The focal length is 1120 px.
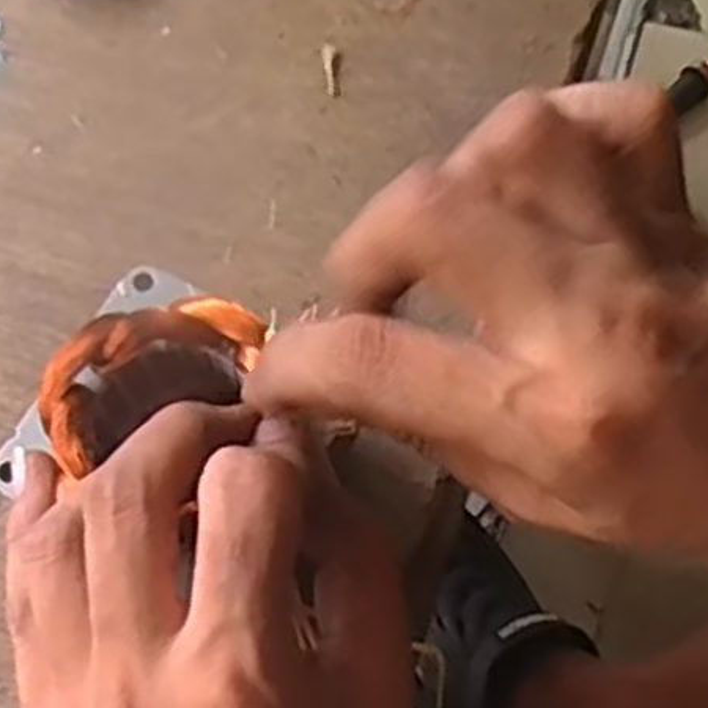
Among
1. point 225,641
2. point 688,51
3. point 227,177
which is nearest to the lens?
point 225,641

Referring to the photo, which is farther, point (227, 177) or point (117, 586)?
point (227, 177)

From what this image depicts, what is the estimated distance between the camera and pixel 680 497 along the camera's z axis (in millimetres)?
235

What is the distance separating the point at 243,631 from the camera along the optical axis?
0.733 feet

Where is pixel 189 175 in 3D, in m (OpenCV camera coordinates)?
(-0.055, -0.059, 0.380)

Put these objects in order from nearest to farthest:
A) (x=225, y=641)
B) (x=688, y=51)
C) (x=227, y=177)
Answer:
(x=225, y=641) < (x=227, y=177) < (x=688, y=51)

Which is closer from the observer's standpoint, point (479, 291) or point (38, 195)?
point (479, 291)

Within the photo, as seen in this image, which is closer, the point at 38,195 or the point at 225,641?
the point at 225,641

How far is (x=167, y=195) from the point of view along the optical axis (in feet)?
1.238

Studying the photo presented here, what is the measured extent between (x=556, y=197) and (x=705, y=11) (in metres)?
0.905

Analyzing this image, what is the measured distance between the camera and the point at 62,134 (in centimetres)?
38.9

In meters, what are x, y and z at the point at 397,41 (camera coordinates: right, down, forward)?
(0.015, -0.108, 0.400)

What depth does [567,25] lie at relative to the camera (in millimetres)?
397

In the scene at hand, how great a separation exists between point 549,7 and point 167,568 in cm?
25.8

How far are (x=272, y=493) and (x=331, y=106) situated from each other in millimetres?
195

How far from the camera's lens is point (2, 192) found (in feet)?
1.246

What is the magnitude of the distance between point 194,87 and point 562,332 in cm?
21.3

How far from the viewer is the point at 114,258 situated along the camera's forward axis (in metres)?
0.368

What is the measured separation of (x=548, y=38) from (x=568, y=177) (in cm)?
18.6

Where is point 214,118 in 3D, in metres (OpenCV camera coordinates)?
(-0.047, -0.080, 0.389)

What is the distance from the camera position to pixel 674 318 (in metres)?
0.230

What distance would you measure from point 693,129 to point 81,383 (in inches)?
31.64

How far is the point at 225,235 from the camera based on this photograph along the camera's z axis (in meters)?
0.369
